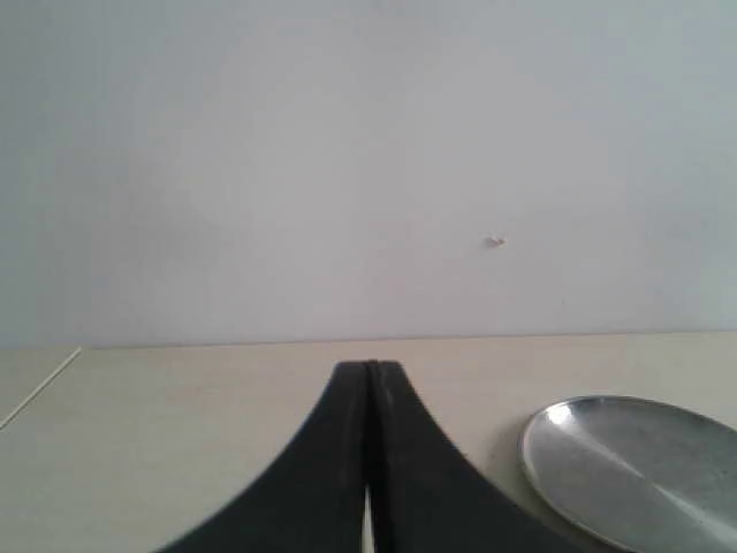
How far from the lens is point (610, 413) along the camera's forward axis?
1.724 ft

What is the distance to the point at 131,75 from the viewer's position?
1.985 ft

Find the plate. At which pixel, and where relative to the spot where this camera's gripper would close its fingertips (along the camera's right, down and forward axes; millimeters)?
(633,467), offset (212, 141, 338)

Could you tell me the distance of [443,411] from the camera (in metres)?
0.559

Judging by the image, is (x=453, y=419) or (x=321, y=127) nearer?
(x=453, y=419)

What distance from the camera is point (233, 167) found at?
0.640 m

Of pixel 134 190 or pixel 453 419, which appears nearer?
pixel 453 419

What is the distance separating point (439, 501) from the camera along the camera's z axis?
0.069 meters

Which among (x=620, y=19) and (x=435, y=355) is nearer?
(x=620, y=19)

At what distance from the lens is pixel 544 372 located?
625 mm

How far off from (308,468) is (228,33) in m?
0.586

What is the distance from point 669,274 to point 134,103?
645 mm

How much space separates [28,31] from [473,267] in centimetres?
54.6

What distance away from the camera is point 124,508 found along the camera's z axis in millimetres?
448

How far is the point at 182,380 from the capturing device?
639 millimetres

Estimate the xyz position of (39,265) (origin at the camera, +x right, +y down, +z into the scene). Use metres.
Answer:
(-0.392, 0.018, 0.687)

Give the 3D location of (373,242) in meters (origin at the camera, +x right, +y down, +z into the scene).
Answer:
(0.009, -0.010, 0.672)

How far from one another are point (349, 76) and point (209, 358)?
370mm
